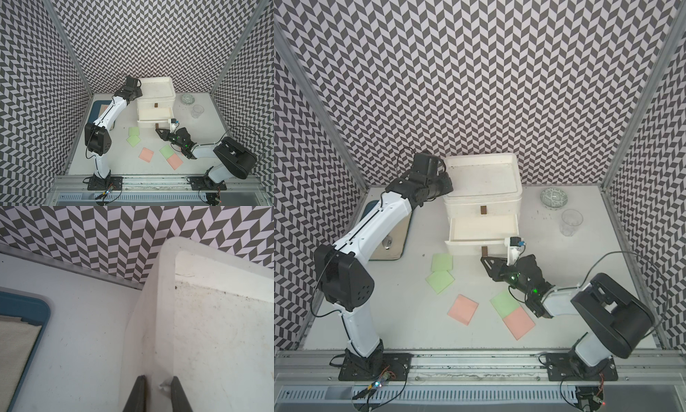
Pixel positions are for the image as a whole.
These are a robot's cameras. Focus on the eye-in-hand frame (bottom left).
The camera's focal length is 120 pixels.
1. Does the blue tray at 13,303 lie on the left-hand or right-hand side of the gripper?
left
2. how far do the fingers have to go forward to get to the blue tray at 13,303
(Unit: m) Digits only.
0.190
